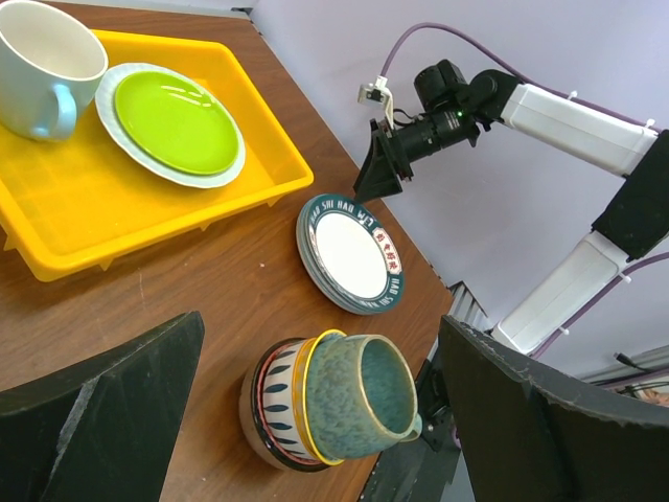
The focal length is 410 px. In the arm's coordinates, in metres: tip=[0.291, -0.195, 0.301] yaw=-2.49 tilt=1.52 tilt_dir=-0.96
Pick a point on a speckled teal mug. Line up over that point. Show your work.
Speckled teal mug: pixel (361, 389)
Spot straight below the gripper: (100, 455)
Gap right in the image ≈ 0.141 m
Gap up in the image ≈ 0.043 m
Image right, in the arm's axes = (cos(yaw), sin(yaw)) = (cos(-2.49), sin(-2.49)) = (-0.795, -0.606)
Image up, in the arm's axes = (-sin(yaw), cos(yaw)) = (0.606, -0.795)
Move = gap right · image right + gap up · image up = 0.141 · (-0.795, -0.606) + 0.043 · (0.606, -0.795) = (-0.086, -0.120) m
Target = tip + move = (0.291, -0.195) + (-0.086, -0.120) = (0.205, -0.315) m
Distance to move = √((-0.086)² + (-0.120)²) = 0.148 m
Lined up to begin with (within 0.02 m)? 0.148 ≥ 0.02, so no
